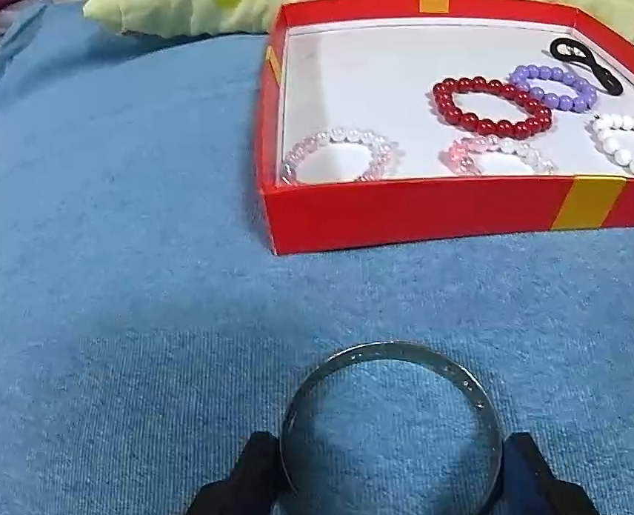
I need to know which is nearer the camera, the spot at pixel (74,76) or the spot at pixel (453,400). The spot at pixel (453,400)
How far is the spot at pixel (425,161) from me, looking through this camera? 20.4cm
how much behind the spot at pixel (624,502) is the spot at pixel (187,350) 5.4cm
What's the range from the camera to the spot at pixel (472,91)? 24.7cm
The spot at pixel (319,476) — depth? 11.6cm
